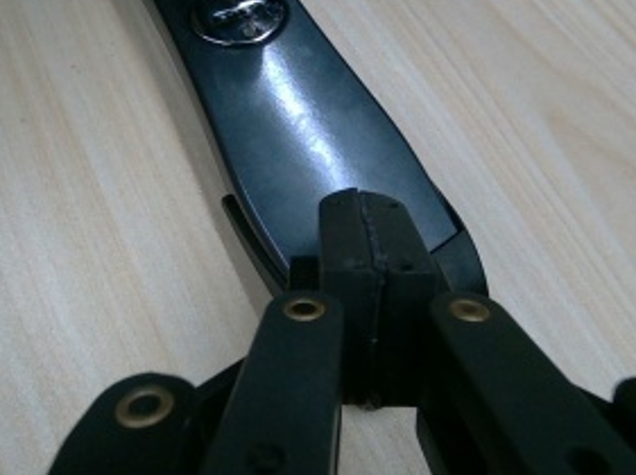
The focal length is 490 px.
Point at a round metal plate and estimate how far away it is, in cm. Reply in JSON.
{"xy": [234, 12], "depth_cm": 13.6}
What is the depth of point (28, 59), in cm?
14.1
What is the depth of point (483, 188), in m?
0.144
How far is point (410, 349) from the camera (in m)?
0.077
